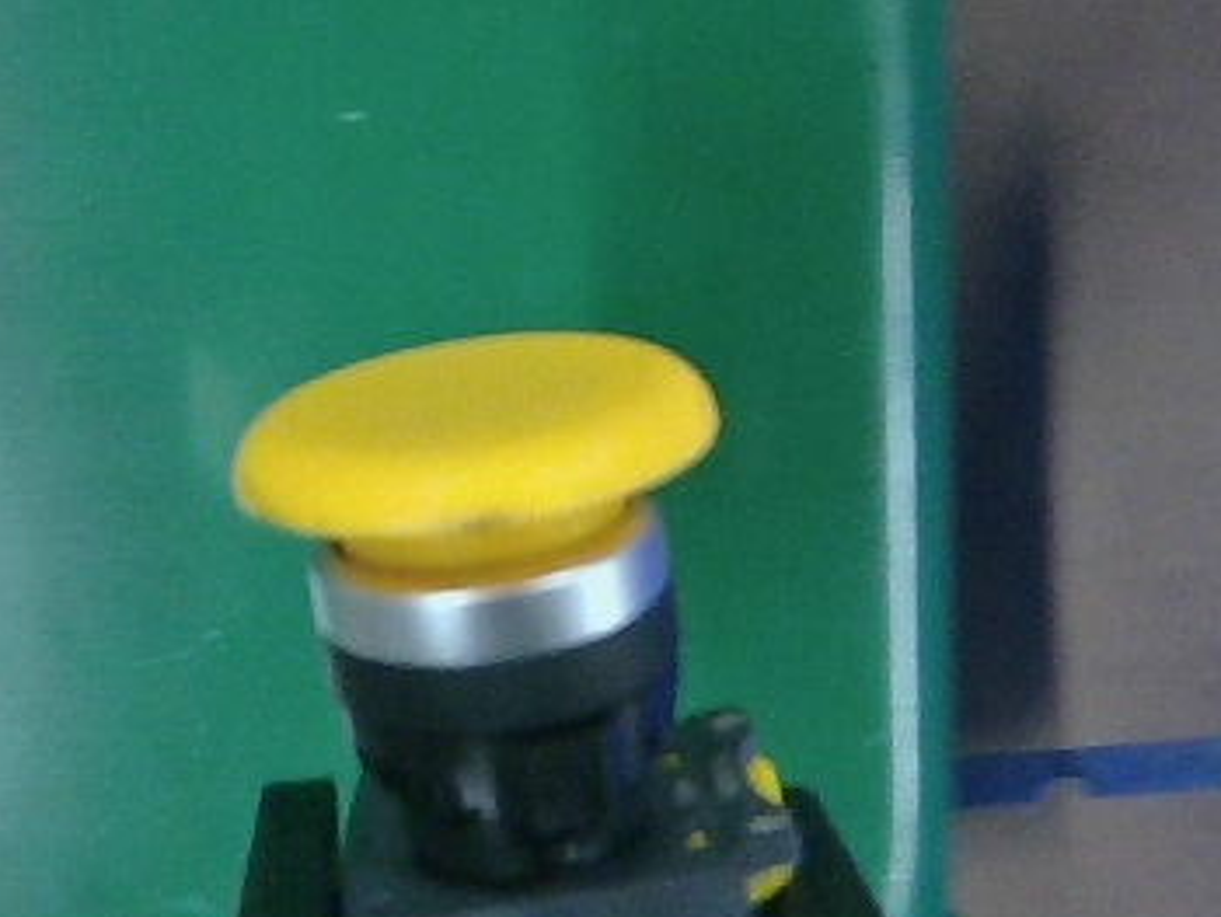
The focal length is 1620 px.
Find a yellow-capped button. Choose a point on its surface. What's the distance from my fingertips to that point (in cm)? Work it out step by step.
Where the fingertips would meet: pixel (538, 883), depth ≈ 16.0 cm
Yellow-capped button: pixel (500, 448), depth ≈ 12.9 cm
Ahead = object depth - fingertip depth = 12.9 - 16.0 = -3.1 cm
Right of the fingertips ≈ -0.5 cm
Down from the fingertips ≈ -4.6 cm
Total distance = √(ahead² + right² + down²) = √((-3.1)² + (-0.5)² + (-4.6)²) = 5.6 cm
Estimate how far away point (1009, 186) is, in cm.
28.1
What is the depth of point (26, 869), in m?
0.226
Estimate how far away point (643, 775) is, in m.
0.133
